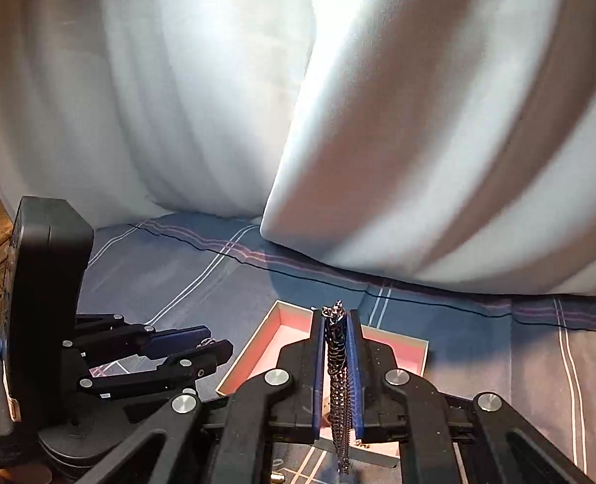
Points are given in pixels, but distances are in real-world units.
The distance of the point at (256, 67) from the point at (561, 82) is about 14 inches.
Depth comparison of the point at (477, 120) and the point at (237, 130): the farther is the point at (237, 130).
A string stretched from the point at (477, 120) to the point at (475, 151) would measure 1 inch.
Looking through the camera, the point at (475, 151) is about 8 inches away.
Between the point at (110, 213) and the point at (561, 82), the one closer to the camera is the point at (561, 82).
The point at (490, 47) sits 6 inches from the camera.
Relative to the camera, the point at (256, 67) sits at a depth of 14 inches.
